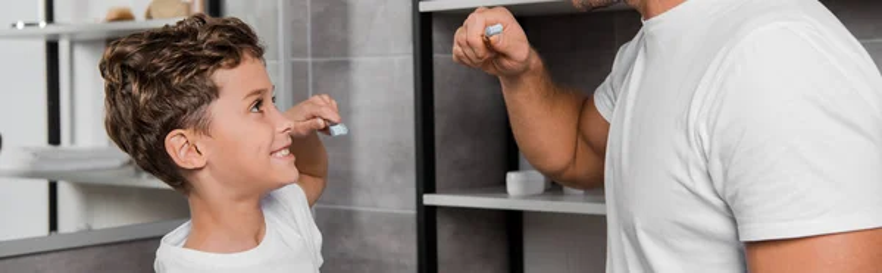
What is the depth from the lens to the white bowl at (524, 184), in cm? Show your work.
Opposite edges: (506, 184), (546, 181)
Real span across the view ≈ 7.7 cm
Span in pixels = √((546 − 506)² + (184 − 181)²) = 40 px
Focal length ≈ 1160 px
Distance = focal length × real span / span in pixels = 1160 × 7.7 / 40 = 223.3 cm
